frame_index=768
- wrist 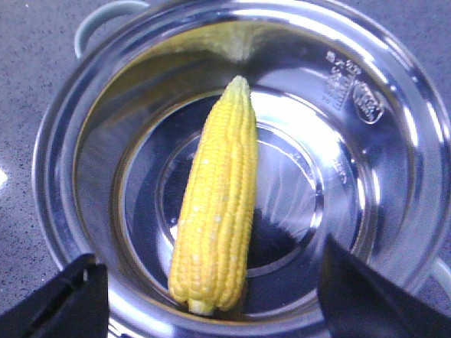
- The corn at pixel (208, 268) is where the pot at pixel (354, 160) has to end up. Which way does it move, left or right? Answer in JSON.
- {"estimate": "left"}
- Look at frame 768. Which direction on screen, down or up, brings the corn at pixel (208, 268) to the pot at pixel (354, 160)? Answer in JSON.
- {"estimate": "up"}
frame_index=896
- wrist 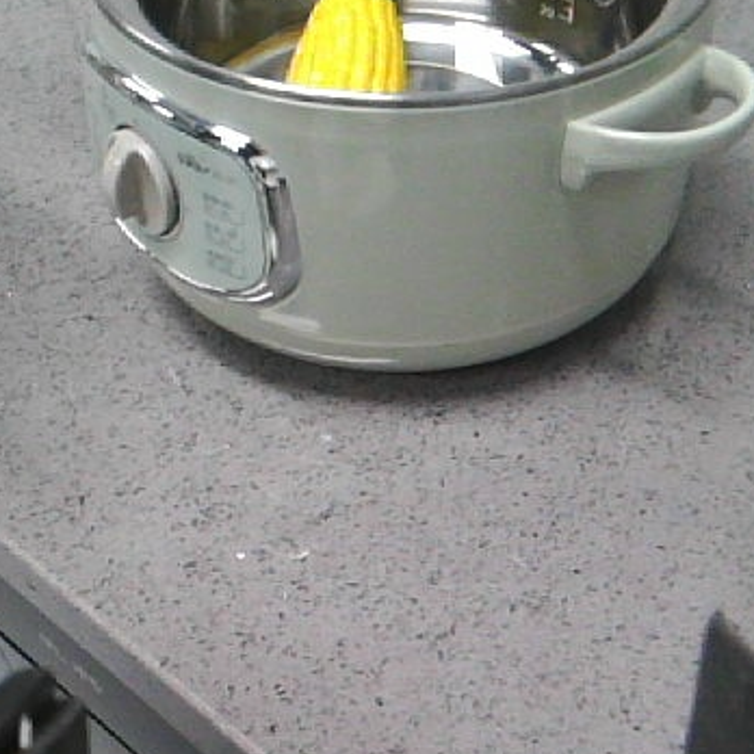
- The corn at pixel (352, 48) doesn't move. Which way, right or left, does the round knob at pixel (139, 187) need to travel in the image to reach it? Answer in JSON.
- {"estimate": "right"}
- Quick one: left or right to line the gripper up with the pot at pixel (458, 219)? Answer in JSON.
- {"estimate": "right"}
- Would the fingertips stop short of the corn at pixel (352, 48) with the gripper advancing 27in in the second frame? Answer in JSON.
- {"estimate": false}
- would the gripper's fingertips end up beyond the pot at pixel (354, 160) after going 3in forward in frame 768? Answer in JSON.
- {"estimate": false}
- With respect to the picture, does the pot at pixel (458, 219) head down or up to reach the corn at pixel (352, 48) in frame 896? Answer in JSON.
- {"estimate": "up"}
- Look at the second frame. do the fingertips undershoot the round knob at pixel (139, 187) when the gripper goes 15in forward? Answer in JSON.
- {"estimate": false}
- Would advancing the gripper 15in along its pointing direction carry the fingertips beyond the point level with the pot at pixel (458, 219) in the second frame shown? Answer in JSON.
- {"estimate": true}
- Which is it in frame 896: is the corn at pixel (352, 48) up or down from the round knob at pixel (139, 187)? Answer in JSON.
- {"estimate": "up"}
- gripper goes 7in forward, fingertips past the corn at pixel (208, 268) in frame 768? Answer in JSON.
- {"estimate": true}
